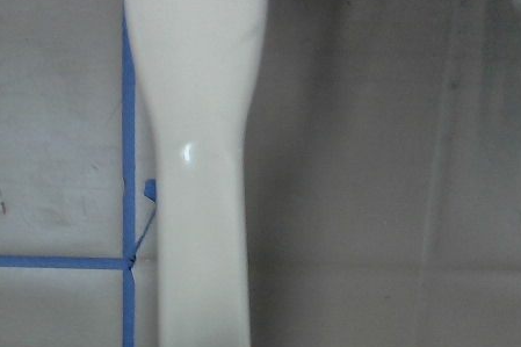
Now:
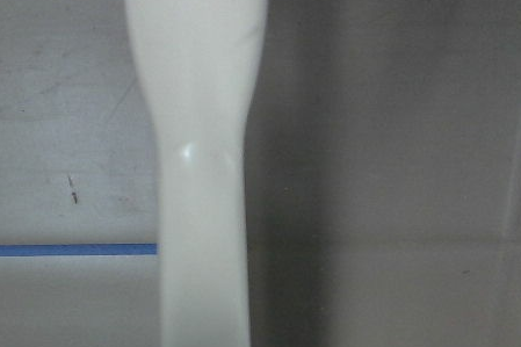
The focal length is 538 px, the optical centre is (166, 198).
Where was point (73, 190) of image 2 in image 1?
[2, 200]
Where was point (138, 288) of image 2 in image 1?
[64, 301]
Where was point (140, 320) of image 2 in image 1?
[66, 334]
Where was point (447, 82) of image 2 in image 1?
[366, 109]
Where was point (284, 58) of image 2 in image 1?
hidden
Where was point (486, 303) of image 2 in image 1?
[406, 327]
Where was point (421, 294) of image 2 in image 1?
[343, 315]
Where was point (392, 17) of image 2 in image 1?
[314, 44]
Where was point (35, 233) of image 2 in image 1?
out of view
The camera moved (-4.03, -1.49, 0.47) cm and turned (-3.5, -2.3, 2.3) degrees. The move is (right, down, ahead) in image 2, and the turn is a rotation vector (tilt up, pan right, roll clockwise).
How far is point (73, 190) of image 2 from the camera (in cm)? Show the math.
Match in image 1: (2, 200)
Lens distortion: small
Without the rotation = (2, 200) rotated by (3.5, 2.3, -2.3) degrees = (25, 173)
Parallax in x = 25 - 73 = -48 px
Pixels from centre = 25 - 166 = -141 px
Depth = (focal length * move right - pixels from centre * move ahead) / parallax = (538 * (-4.03) - (-141) * 0.47) / (-48) = (-2168.14 - (-66.27)) / (-48) = -2101.87 / (-48) = 43.8 cm
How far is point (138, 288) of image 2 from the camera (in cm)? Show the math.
Match in image 1: (64, 301)
Lens distortion: small
Without the rotation = (64, 301) rotated by (3.5, 2.3, -2.3) degrees = (91, 270)
Parallax in x = 91 - 138 = -47 px
Pixels from centre = 91 - 166 = -75 px
Depth = (focal length * move right - pixels from centre * move ahead) / parallax = (538 * (-4.03) - (-75) * 0.47) / (-47) = (-2168.14 - (-35.25)) / (-47) = -2132.89 / (-47) = 45.4 cm
